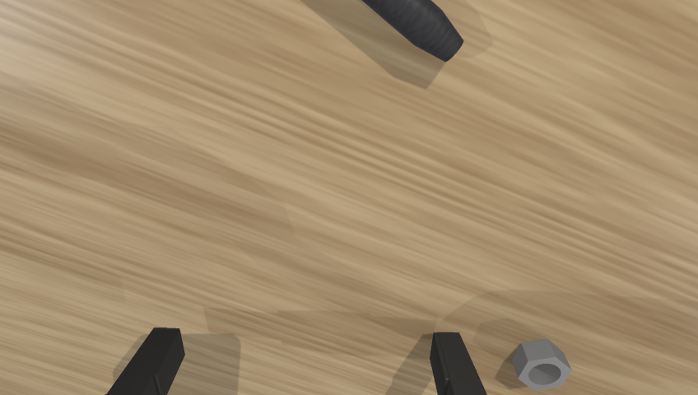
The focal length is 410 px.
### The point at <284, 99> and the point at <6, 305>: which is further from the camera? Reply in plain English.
The more distant is the point at <6, 305>.

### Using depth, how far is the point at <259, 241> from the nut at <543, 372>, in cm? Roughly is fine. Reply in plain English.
9 cm or so.

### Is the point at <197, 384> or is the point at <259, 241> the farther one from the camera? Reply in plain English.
I'd go with the point at <197, 384>.

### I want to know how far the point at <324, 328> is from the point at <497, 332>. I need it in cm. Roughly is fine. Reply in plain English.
Looks like 5 cm.

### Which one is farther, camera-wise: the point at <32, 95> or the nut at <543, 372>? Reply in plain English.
The nut at <543, 372>, I'd say.

